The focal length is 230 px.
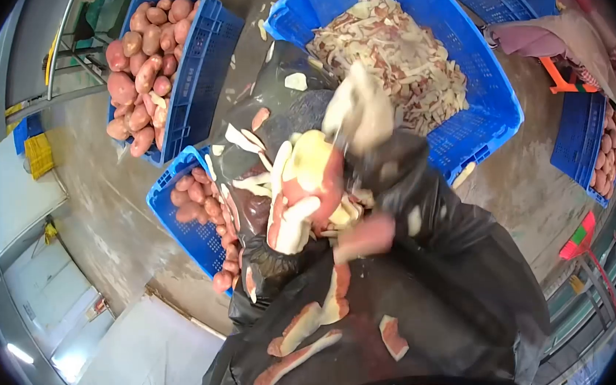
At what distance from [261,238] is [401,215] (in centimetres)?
21.1

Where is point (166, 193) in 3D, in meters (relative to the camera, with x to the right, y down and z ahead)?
(-0.540, 0.005, 0.740)

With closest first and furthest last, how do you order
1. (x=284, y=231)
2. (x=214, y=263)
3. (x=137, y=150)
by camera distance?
1. (x=284, y=231)
2. (x=137, y=150)
3. (x=214, y=263)

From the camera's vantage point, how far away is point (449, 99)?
1.981 ft

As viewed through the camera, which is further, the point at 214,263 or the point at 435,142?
the point at 214,263

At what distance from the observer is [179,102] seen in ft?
1.82

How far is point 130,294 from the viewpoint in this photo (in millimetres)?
1935

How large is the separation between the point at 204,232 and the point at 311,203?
0.75 metres

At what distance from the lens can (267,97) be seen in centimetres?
31.4

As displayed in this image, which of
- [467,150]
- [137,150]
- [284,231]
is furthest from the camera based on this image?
[137,150]

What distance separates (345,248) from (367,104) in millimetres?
168

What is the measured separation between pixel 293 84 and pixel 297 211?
184mm

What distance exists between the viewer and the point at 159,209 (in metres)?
0.73

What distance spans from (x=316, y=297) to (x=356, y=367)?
0.10 meters

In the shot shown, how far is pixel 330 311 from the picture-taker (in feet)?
0.71

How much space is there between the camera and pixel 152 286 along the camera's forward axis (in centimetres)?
163.2

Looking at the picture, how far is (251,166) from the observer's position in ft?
1.33

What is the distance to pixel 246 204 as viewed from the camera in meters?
0.40

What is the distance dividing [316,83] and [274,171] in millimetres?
153

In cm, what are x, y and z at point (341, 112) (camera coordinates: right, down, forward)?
(4.0, -9.6, 25.5)

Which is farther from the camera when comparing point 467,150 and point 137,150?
point 137,150

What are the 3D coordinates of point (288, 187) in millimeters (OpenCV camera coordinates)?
(-26, -6, 301)
